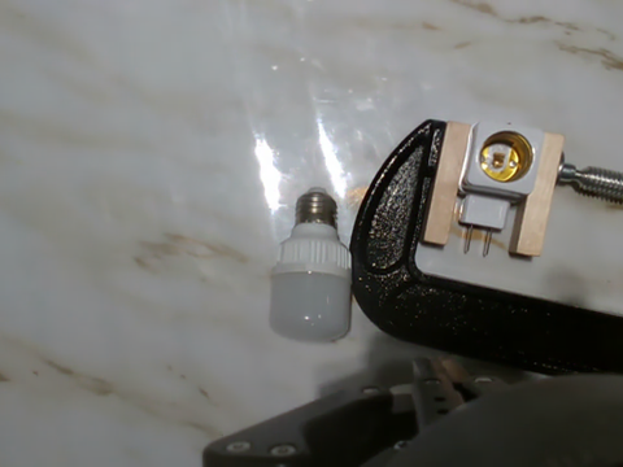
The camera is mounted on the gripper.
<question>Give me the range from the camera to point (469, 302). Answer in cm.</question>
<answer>36.6 cm</answer>
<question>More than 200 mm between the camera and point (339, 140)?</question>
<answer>yes</answer>
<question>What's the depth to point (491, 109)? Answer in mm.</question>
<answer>378 mm</answer>
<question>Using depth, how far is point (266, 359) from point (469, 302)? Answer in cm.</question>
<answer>13.6 cm</answer>
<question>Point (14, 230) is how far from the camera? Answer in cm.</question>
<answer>39.7 cm</answer>
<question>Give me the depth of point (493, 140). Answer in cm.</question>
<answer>34.7 cm</answer>
